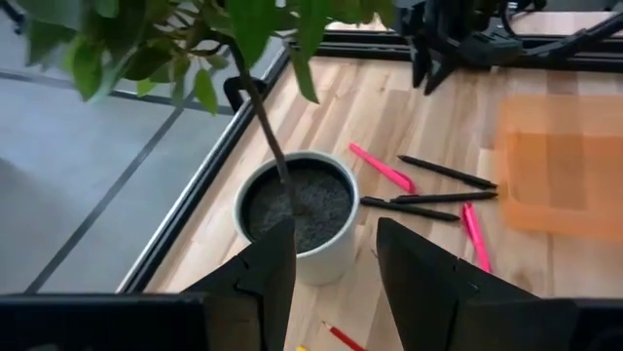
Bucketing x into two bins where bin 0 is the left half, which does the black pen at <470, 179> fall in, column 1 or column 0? Column 1
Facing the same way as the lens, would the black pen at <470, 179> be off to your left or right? Right
